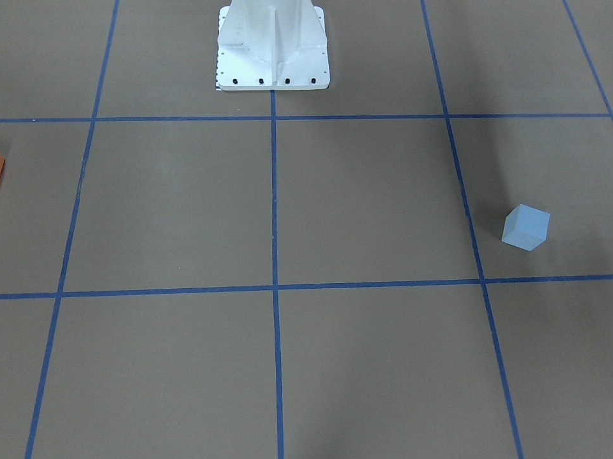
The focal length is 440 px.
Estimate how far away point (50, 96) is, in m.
0.994
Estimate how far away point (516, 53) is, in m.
1.120
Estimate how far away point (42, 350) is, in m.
0.766
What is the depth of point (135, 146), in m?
0.949
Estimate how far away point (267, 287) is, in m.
0.834
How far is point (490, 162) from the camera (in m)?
0.973
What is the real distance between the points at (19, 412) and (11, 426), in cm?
2.2
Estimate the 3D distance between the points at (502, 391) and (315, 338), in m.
0.340
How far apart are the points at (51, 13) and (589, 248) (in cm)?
134.9
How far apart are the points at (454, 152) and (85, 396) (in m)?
0.867
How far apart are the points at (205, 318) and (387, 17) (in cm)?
88.3
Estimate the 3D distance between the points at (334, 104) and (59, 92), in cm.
62.8
